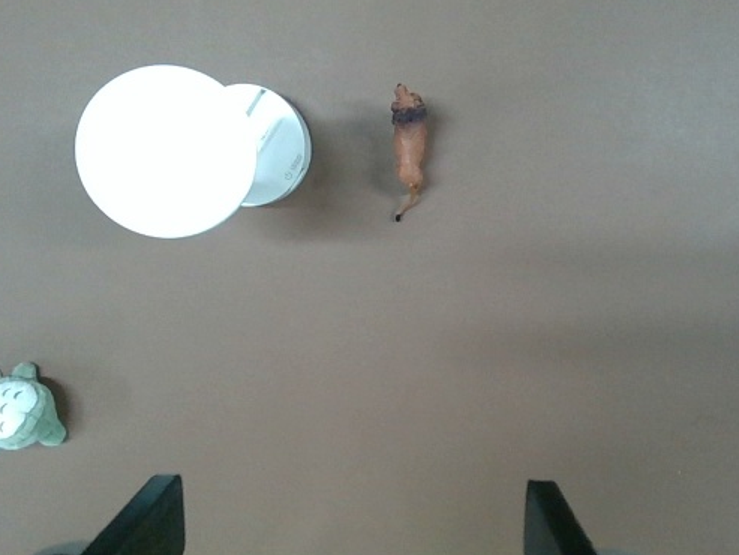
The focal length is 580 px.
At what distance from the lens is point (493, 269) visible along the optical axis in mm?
614

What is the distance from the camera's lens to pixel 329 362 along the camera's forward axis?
0.64 m

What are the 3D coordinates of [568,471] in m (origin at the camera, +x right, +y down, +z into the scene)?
(0.227, 0.221, 0.645)

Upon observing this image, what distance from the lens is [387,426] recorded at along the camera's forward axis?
2.136ft

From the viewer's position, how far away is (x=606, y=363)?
622 millimetres

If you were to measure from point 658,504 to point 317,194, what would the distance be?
1.710 feet

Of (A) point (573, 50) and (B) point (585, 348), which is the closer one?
(A) point (573, 50)

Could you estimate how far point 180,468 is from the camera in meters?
0.68

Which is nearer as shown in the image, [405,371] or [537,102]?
[537,102]

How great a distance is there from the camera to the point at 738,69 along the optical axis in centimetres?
56.5

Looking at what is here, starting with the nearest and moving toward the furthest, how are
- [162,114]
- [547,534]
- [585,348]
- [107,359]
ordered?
[547,534]
[162,114]
[585,348]
[107,359]

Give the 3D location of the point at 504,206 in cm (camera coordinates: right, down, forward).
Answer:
(14.1, -7.4, 60.3)

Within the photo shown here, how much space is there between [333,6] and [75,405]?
52.2cm

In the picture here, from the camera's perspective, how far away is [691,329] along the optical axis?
610mm

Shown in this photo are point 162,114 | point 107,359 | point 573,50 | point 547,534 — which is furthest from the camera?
point 107,359

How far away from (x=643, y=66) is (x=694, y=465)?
0.44 meters

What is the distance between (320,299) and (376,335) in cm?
7.3

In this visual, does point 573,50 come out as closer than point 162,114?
No

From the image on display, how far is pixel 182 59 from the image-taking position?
23.60 inches

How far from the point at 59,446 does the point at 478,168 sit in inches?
22.61

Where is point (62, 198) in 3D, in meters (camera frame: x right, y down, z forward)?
(-0.328, -0.084, 0.633)

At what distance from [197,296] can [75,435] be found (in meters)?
0.23

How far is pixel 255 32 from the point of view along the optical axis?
1.938 ft
